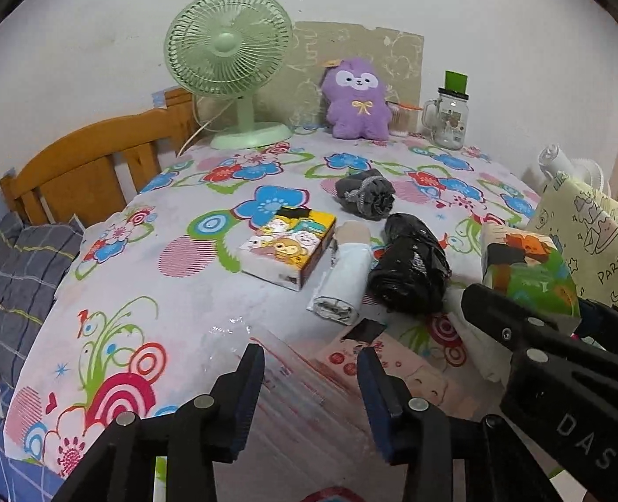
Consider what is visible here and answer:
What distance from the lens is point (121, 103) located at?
0.524 m

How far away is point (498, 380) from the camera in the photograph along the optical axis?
0.116 meters

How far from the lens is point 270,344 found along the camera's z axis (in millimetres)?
155

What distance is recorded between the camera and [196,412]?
0.211 ft

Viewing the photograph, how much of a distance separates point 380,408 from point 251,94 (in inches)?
22.34

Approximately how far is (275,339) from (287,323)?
0.014m

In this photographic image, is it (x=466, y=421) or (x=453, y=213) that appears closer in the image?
(x=466, y=421)

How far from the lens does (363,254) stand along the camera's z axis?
190mm

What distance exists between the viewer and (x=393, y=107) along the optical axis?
1.772ft

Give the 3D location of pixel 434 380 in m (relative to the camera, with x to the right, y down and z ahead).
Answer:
(0.070, 0.070, 0.124)

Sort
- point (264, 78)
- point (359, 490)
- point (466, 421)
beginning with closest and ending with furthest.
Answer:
point (466, 421) → point (359, 490) → point (264, 78)

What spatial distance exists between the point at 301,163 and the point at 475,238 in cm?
26.6

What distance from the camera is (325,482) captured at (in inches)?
3.58

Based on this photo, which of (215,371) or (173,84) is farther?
(173,84)

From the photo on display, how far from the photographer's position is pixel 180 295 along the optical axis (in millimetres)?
188

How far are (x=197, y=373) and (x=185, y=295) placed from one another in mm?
69

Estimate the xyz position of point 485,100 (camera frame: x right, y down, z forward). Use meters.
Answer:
(0.496, -0.448, 0.560)

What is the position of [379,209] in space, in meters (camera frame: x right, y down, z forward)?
(0.068, -0.041, 0.253)

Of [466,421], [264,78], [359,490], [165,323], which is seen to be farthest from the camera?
[264,78]

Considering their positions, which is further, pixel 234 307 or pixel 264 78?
pixel 264 78

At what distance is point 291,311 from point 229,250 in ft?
0.292

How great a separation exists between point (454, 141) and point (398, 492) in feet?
2.061

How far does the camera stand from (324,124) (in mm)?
633
